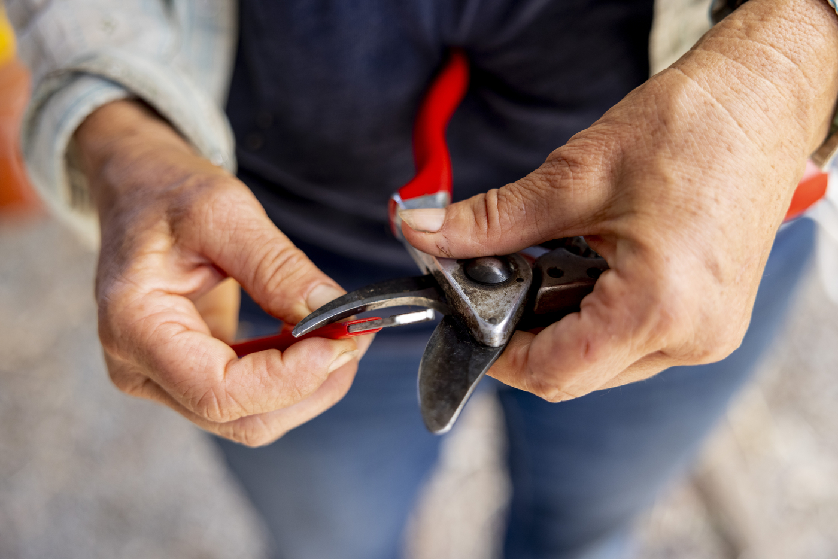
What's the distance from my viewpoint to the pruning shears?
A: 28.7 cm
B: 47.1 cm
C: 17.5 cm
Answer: A
